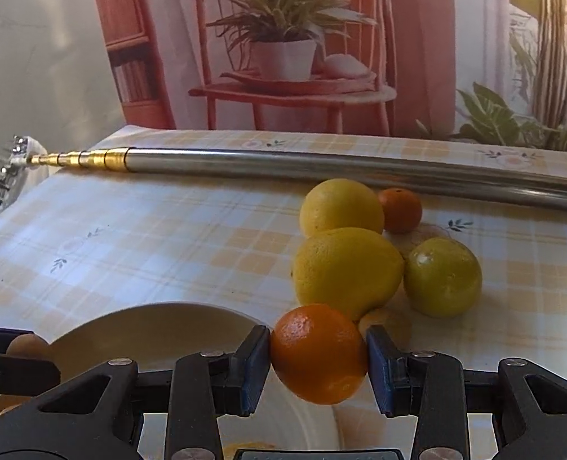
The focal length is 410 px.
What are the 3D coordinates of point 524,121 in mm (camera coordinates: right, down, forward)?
(434, -201, 660)

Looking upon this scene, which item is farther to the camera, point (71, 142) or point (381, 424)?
point (71, 142)

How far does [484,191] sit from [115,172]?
0.438 meters

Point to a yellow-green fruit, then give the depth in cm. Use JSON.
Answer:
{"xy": [442, 277], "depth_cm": 23.1}

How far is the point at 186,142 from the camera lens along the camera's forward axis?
0.574 meters

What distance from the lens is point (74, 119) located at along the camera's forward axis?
4.253 ft

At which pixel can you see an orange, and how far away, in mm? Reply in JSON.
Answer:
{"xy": [318, 354], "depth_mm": 119}

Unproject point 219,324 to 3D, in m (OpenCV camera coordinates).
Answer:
(-0.037, 0.053, 0.235)

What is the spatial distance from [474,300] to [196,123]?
908 mm

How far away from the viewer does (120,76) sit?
40.92 inches

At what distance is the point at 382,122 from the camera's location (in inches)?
31.78

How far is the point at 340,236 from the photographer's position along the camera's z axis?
0.807ft

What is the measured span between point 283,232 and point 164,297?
11.1cm

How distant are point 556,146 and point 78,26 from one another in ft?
4.474

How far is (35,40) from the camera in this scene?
3.632ft

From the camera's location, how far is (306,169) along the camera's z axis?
0.398 meters

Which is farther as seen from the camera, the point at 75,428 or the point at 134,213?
the point at 134,213

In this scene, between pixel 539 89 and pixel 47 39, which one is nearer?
pixel 539 89

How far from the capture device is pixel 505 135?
69.5cm
